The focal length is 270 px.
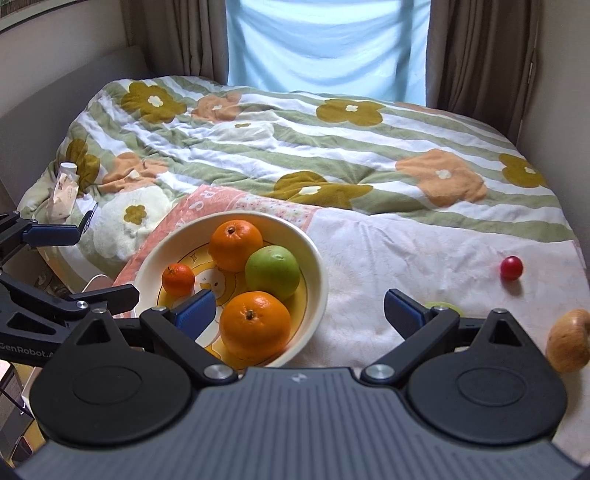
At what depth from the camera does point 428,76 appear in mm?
1130

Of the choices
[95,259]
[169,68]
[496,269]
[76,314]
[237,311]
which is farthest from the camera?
[169,68]

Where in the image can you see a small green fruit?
(454, 308)

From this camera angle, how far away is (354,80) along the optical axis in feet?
4.341

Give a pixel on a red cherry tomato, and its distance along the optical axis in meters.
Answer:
(512,268), 0.257 meters

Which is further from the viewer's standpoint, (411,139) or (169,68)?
(169,68)

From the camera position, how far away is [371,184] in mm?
697

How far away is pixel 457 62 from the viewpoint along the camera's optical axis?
0.990 m

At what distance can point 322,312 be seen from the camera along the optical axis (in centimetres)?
22.5

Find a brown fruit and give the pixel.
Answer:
(568,342)

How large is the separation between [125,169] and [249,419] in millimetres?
985

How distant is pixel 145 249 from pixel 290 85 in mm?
1393

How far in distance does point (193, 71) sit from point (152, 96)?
0.422 meters

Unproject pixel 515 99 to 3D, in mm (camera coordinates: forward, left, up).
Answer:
(932, -1089, 633)

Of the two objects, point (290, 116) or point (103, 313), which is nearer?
point (103, 313)

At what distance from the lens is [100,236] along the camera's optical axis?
0.587 metres

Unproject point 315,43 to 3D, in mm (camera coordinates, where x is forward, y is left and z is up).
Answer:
(1230, -96, 974)

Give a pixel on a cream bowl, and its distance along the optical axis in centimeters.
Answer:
(317,266), 26.0 centimeters

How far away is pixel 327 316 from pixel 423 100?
4.915 ft

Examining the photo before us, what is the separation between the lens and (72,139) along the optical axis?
75.7 centimetres

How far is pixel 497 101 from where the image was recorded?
3.320 feet
